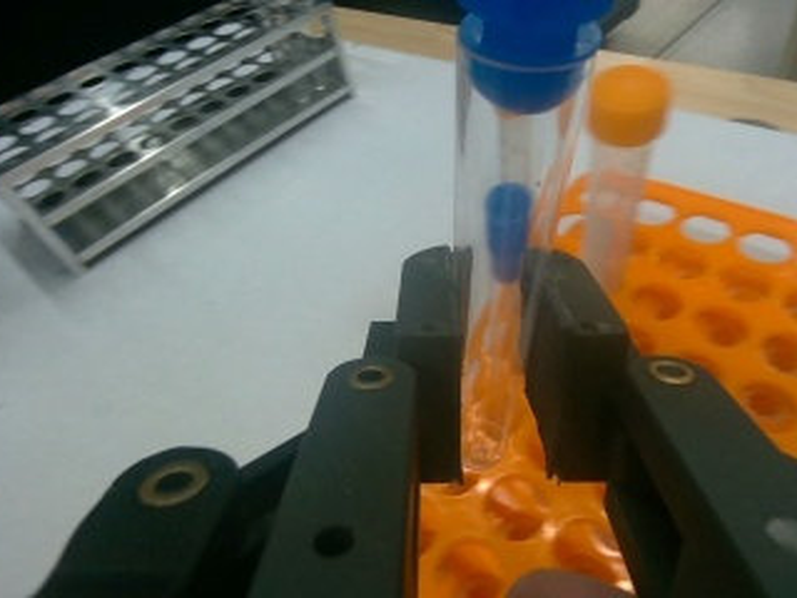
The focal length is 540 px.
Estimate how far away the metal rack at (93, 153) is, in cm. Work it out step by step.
Physical size: about 23.8 cm
Edge pixels: (8, 204), (336, 40)
Size in pixels = sqrt((336 - 8)^2 + (204 - 40)^2) = 367 px
Distance = focal length * physical size / size in pixels = 540 * 23.8 / 367 = 35.0 cm
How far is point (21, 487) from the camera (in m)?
0.239
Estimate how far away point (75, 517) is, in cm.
22.5
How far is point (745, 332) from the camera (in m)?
0.179
